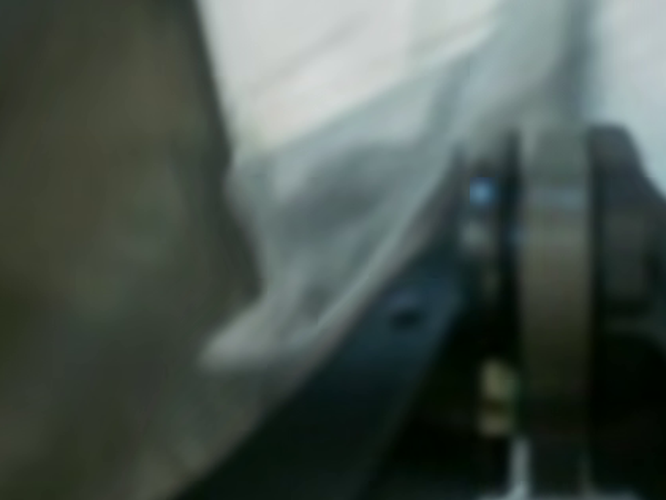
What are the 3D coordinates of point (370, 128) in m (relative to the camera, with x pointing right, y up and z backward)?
(0.012, 0.034, -0.248)

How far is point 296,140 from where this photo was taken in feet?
0.883

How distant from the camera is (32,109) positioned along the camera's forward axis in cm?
141.7

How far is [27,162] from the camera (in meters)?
1.394

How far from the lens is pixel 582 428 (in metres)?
0.092

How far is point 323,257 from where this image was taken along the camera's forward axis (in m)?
0.242

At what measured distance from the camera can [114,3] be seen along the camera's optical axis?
1403 mm

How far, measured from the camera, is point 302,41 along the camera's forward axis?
0.281 meters

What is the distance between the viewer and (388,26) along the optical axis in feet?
0.867

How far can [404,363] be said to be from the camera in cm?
8.0

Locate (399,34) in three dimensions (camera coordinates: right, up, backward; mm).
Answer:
(20, 64, -262)
